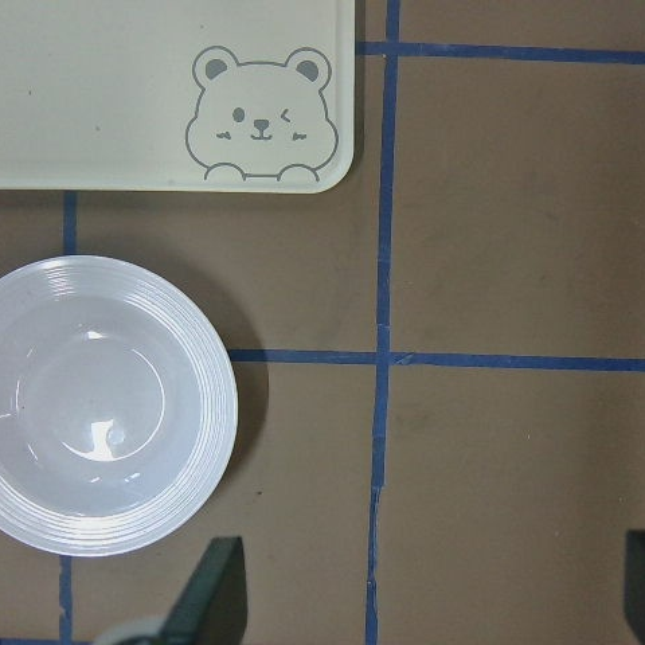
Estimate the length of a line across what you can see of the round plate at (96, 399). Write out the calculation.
True size ≈ 22.4 cm
Edges: (94, 257), (94, 555)
Size in the image = 555 - 257 = 298 px
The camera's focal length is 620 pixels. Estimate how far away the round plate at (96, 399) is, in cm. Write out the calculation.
Depth = focal length · true size / size in the image = 620 · 22.4 / 298 = 46.6 cm
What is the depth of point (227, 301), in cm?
48.7
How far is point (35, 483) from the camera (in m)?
0.472
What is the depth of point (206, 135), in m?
0.477
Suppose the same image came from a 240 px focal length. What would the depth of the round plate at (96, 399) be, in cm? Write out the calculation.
Depth = focal length · true size / size in the image = 240 · 22.4 / 298 = 18.0 cm
